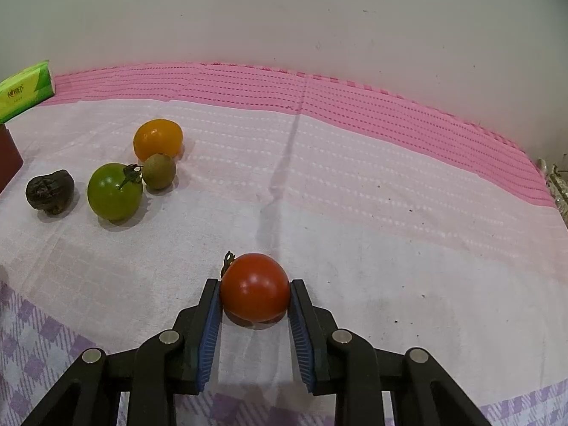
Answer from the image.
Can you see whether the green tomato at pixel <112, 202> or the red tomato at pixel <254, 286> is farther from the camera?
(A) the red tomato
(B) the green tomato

B

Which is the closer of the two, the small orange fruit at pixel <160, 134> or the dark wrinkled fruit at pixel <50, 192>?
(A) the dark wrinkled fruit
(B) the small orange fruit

A

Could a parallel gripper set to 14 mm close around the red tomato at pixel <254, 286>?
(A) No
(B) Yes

A

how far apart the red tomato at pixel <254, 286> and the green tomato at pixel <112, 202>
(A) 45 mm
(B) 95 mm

B

